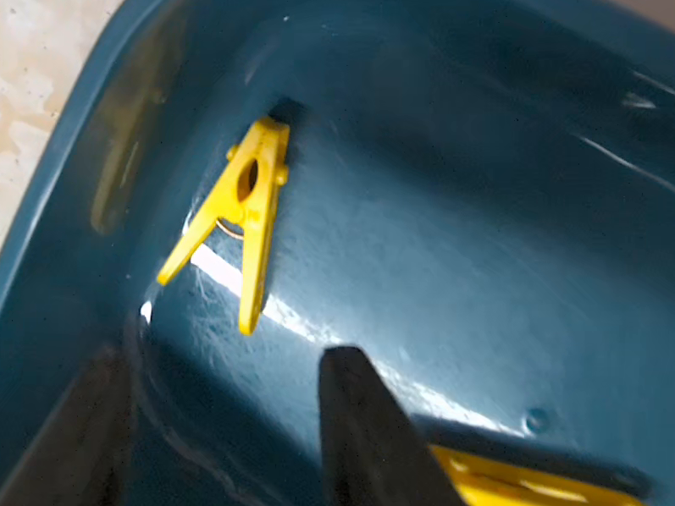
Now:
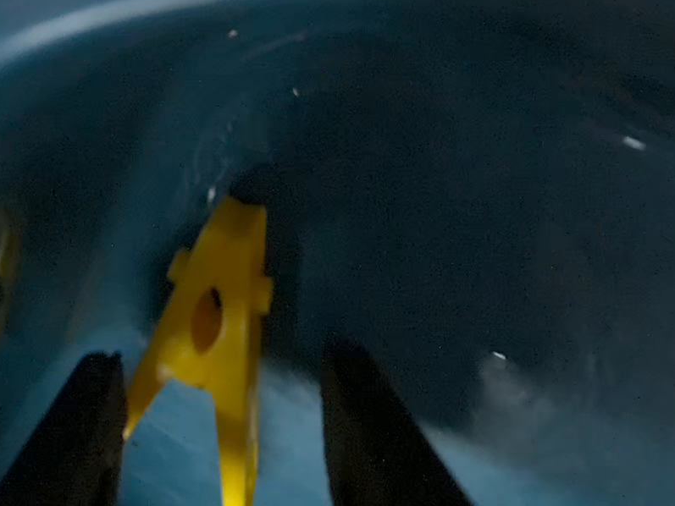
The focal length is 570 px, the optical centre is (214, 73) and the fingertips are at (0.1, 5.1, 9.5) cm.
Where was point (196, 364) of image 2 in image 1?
[237, 208]
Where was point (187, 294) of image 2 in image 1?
[237, 164]
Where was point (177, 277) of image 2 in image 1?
[232, 156]
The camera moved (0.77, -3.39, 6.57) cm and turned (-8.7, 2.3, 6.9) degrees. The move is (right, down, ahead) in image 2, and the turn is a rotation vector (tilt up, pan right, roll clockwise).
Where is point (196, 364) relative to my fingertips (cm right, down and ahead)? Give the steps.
Match in image 1: (237, 208)
Lens distortion: small
With the camera's turn undone = (237, 208) rotated by (8.7, -2.3, -6.9) degrees = (224, 117)
Shift in y = 117 - 364 = -247 px
Pixels from centre = 117 - 73 = 44 px
Depth = (focal length × move down - pixels from centre × move ahead) / shift = (570 × (-3.39) - 44 × 6.57) / (-247) = (-1932.3 - 289.08) / (-247) = -2221.38 / (-247) = 9.0 cm
Right of the camera ≈ -0.3 cm
Down from the camera ≈ 4.3 cm
From the fingertips = (right, down, depth) - fingertips = (-0.3, 4.3, 9.0) - (0.1, 5.1, 9.5) = (-0.4, -0.8, -0.5) cm
Between the fingers? yes
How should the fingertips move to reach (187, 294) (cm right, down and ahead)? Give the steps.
Match in image 1: (237, 164)
Lens distortion: small
With the camera's turn undone = (237, 164) rotated by (8.7, -2.3, -6.9) degrees = (219, 75)
Shift in y = 75 - 294 = -219 px
Pixels from centre = 75 - 73 = 2 px
Depth = (focal length × move down - pixels from centre × move ahead) / shift = (570 × (-3.39) - 2 × 6.57) / (-219) = (-1932.3 - 13.14) / (-219) = -1945.44 / (-219) = 8.9 cm
Right of the camera ≈ -0.4 cm
Down from the camera ≈ 3.2 cm
From the fingertips = (right, down, depth) - fingertips = (-0.4, 3.2, 8.9) - (0.1, 5.1, 9.5) = (-0.5, -1.9, -0.6) cm
Between the fingers? no
